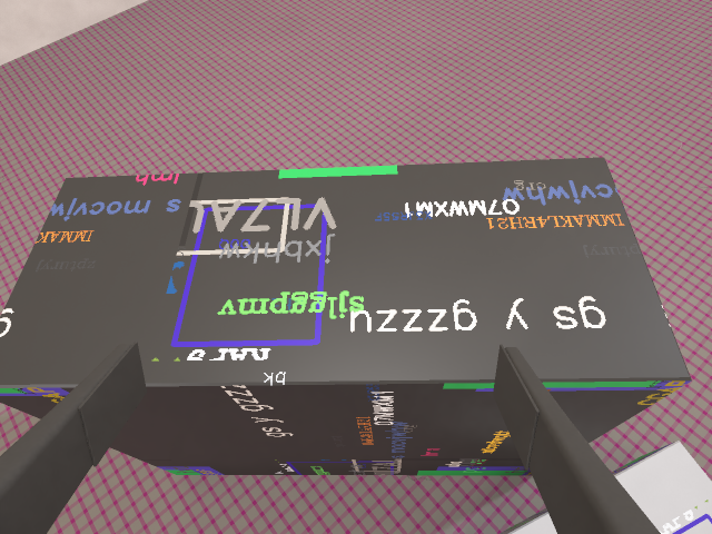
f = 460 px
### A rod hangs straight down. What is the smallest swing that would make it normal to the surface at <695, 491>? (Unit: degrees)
0°

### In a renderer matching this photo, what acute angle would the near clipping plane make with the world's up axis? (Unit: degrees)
57°

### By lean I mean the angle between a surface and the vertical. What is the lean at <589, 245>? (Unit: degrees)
90°

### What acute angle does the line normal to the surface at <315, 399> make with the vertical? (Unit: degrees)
90°

